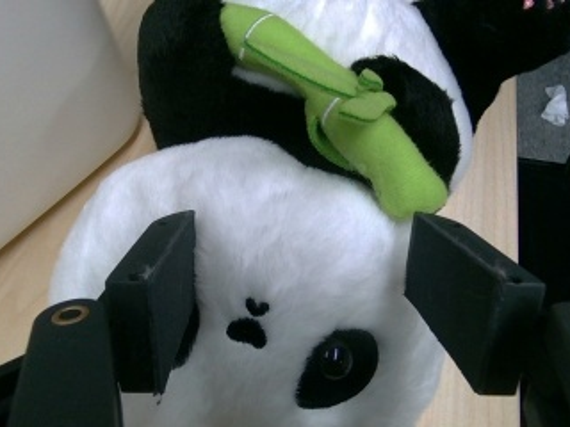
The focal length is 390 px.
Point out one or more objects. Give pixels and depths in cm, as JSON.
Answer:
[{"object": "green bamboo stalk", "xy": [346, 107], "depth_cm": 9.5}]

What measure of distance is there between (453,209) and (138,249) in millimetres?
193

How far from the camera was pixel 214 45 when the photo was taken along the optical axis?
11.1 centimetres

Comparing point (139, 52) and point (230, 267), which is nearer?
point (230, 267)

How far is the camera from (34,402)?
45mm

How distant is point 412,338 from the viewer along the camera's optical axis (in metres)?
0.096

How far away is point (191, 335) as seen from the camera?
0.088m

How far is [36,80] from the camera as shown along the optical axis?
0.552 ft

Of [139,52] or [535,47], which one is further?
[535,47]

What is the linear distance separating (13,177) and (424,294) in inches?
7.64

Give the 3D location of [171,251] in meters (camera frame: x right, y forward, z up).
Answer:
(-0.022, 0.075, -0.007)

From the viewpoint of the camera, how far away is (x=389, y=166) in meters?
0.094

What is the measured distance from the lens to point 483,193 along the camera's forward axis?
226 mm

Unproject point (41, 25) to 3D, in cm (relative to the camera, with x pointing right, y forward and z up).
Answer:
(-10.3, 15.9, 8.0)

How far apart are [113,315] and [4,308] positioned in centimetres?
18.1

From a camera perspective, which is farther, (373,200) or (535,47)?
(535,47)

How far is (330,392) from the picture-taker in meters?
0.093
